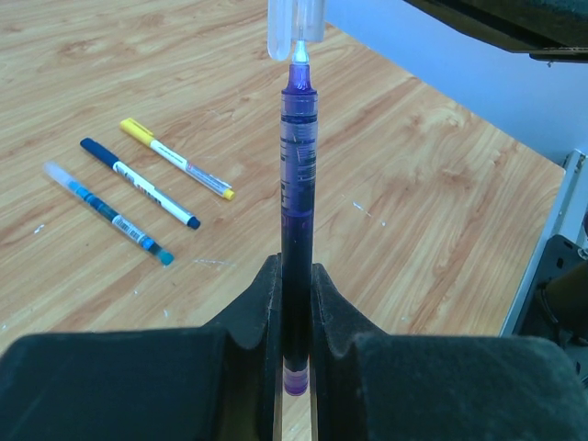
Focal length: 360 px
(1) closest to cam between pixel column 27, row 288 and pixel column 388, row 234?
Solution: Pixel column 27, row 288.
(2) Distance of pixel column 73, row 185 from the lens? Round it.
Solution: 12 inches.
(3) From where the camera sits, does pixel column 17, row 106 lie nearer than pixel column 448, row 123? Write 1 for yes and 0 for no.
Solution: 1
(4) what depth is pixel column 132, row 295 at
Round it.
Solution: 11 inches.
(5) What is the distance between the camera and pixel column 548, row 333? Round it.
Solution: 13 inches.
(6) How far is pixel column 27, row 288 to pixel column 388, row 234? Round it.
Solution: 12 inches.
(7) How much distance lies between pixel column 17, row 106 and pixel column 448, row 123, point to point? Round it.
Solution: 20 inches.
